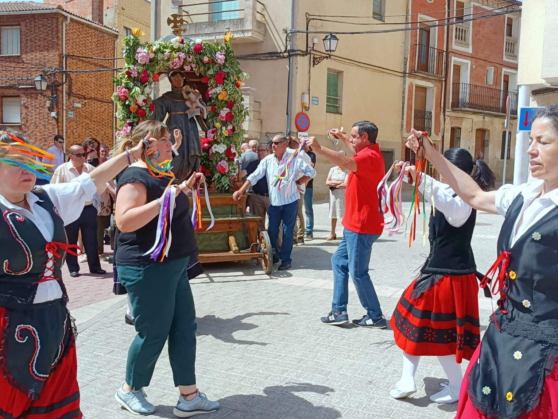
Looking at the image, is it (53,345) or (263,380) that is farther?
(263,380)

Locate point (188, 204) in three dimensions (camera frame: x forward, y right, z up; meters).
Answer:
(3.59, -0.59, 0.03)

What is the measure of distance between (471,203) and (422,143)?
1.29 feet

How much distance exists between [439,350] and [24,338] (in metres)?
2.52

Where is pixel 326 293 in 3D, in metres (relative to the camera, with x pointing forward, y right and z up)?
(6.87, 0.59, -1.05)

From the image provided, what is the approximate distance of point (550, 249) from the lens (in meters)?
2.18

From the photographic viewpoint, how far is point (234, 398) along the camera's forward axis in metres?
3.89

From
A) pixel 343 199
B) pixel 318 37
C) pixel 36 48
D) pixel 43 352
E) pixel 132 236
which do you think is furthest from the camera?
pixel 36 48

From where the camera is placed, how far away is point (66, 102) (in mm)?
24820

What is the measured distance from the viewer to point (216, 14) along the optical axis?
2073 cm

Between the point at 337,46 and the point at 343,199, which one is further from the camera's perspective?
the point at 337,46

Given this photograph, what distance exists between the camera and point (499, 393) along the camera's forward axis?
2.27 metres

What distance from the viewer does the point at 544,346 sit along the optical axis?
2.19 meters

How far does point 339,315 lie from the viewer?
5.48 metres

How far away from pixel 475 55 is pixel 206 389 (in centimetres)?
2691

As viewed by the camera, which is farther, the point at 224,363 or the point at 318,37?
the point at 318,37

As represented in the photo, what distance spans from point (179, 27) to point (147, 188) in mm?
6466

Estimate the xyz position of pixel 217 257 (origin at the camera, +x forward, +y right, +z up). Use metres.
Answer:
(7.87, -0.88, -0.68)

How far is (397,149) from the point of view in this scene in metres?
23.8

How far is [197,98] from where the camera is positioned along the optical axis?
8.38 metres

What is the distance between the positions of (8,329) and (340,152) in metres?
3.47

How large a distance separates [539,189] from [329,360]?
2.66 meters

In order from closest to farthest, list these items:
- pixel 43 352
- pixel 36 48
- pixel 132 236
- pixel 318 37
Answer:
pixel 43 352 → pixel 132 236 → pixel 318 37 → pixel 36 48
